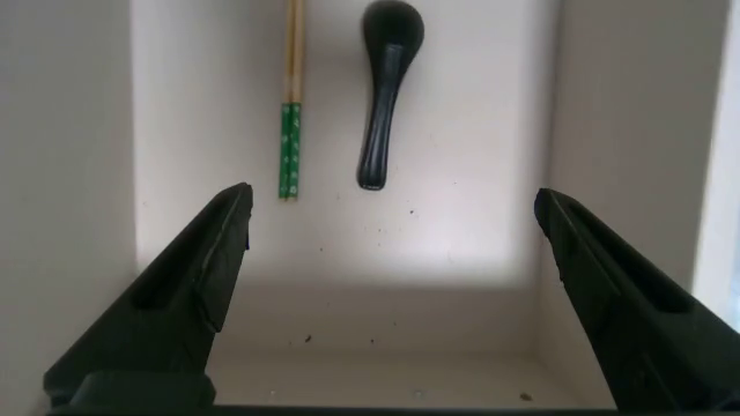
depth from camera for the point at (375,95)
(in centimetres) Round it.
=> 28
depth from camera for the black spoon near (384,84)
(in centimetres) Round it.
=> 27
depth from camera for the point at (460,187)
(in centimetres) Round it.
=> 30
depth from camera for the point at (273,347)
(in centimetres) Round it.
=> 31
